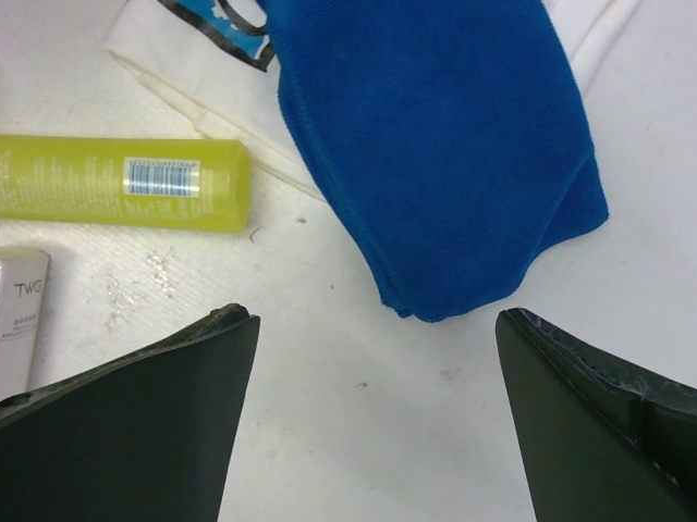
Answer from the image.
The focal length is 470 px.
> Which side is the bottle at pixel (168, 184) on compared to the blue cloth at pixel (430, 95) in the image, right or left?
Left
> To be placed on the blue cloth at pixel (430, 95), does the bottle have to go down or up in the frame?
Up
